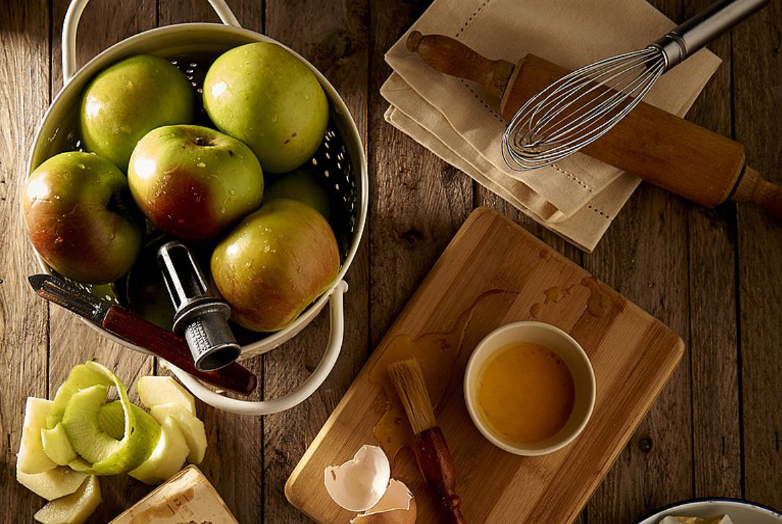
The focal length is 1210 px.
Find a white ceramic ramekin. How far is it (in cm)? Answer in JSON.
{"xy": [563, 353], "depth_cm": 82.9}
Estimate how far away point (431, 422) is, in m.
0.82
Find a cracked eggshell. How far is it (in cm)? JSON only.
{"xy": [359, 479], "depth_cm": 80.0}
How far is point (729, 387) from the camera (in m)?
0.88
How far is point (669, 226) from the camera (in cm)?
89.1
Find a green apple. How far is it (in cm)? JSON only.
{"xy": [193, 180], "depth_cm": 68.0}
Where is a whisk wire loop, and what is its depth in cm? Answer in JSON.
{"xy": [578, 108], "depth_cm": 82.9}
